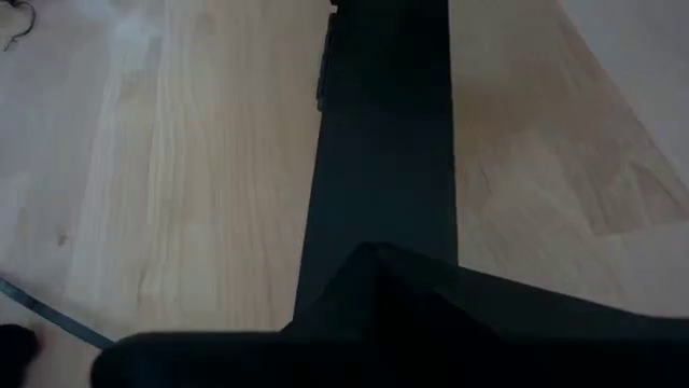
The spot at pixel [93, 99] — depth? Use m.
0.204
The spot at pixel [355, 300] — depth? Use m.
0.067
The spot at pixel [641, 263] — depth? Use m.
0.125
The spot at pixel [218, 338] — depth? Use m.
0.035
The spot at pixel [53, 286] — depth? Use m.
0.162
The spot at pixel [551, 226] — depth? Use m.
0.135
